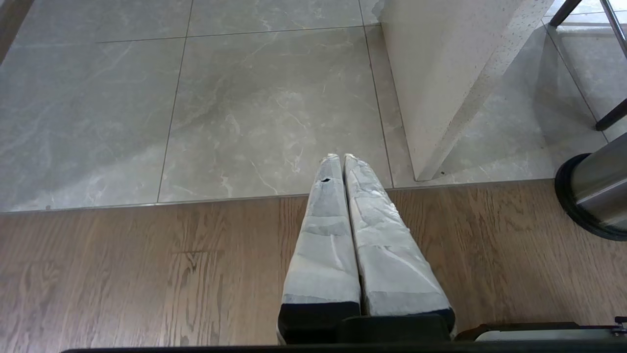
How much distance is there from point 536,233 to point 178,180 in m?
0.92

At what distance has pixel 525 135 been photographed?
88.7 cm

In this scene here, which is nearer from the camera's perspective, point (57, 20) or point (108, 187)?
point (108, 187)

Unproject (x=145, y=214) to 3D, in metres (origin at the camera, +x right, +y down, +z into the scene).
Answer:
(-0.427, 0.085, 0.803)

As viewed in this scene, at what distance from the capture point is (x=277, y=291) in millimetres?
721

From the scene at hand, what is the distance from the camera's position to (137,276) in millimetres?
735

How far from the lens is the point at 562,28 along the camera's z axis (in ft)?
3.50

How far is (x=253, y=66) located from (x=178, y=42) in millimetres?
302

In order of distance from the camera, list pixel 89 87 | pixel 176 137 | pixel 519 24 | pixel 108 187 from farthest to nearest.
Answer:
1. pixel 89 87
2. pixel 176 137
3. pixel 108 187
4. pixel 519 24

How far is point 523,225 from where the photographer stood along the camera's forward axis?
77.7 cm

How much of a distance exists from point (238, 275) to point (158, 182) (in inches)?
13.44

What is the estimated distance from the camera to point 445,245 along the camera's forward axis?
29.96 inches

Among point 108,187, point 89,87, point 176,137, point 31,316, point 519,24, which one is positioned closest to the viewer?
point 519,24

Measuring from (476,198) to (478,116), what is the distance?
26.4cm

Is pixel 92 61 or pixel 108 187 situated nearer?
pixel 108 187

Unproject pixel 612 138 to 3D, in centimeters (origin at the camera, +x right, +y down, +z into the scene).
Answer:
(82.9, -11.9, 87.4)

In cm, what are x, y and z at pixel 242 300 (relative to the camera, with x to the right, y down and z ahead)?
(-15.9, 26.6, 70.6)

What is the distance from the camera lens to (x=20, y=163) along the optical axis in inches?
34.89

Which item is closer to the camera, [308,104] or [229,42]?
[308,104]

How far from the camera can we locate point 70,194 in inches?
32.89

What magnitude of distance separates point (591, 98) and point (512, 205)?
46.7cm

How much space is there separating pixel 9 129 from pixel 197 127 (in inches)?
22.42

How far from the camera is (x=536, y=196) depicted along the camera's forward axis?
0.81m
